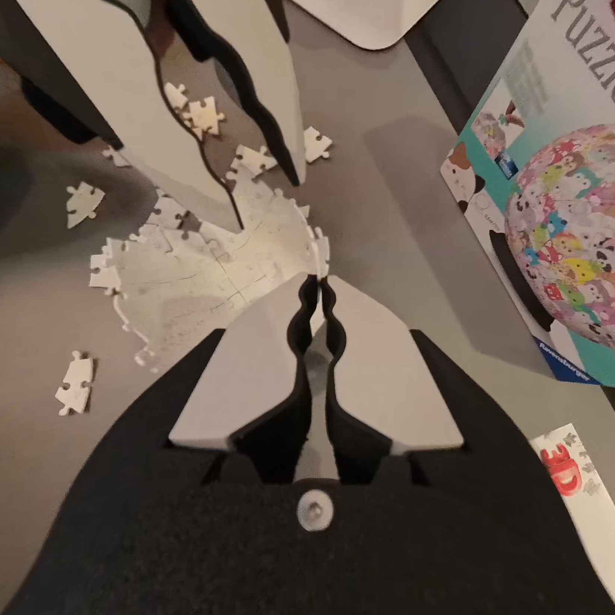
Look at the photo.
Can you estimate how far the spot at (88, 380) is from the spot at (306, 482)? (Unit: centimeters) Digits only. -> 18.0
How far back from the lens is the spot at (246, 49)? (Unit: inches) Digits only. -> 4.6
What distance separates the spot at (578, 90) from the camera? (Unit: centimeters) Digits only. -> 12.8
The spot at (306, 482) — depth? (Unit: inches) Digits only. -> 8.5
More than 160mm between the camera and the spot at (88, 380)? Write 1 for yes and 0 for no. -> 1
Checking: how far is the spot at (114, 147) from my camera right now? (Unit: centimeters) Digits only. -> 10.7
